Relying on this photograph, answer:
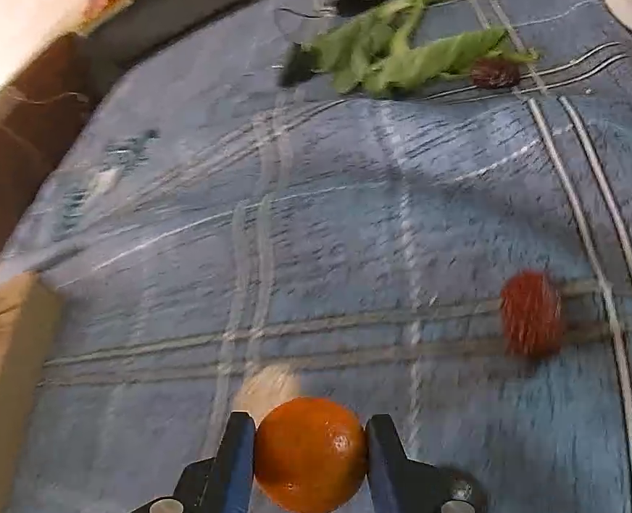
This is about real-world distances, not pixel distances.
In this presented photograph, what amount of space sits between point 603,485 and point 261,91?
0.34 metres

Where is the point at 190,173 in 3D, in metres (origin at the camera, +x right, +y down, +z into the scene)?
(-0.087, -0.059, 0.300)

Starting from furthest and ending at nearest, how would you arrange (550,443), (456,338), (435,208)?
(435,208), (456,338), (550,443)

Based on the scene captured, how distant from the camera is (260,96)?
0.33 m

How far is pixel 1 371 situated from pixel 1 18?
2.23 meters

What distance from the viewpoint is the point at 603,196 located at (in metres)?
0.14

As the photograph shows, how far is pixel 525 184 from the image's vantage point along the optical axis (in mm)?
165

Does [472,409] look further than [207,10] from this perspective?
No

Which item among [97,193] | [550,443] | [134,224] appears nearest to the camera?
[550,443]

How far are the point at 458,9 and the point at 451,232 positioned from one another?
0.767ft

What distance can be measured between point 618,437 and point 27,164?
176.1 centimetres

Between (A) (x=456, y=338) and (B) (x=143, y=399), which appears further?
(B) (x=143, y=399)

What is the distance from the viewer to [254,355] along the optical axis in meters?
0.18

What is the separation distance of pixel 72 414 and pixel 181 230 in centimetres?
12.6

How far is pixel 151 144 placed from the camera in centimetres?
39.5

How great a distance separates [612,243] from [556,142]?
0.04 meters

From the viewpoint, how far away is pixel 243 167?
267 millimetres

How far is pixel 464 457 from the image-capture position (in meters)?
0.12

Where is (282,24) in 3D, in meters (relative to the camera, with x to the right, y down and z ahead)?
(-0.035, -0.259, 0.445)

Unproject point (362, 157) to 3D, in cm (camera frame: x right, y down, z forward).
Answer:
(2.4, -5.0, 22.2)

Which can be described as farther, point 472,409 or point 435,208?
point 435,208

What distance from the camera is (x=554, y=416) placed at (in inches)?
4.37

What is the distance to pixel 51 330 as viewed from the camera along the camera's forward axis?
10.75 inches
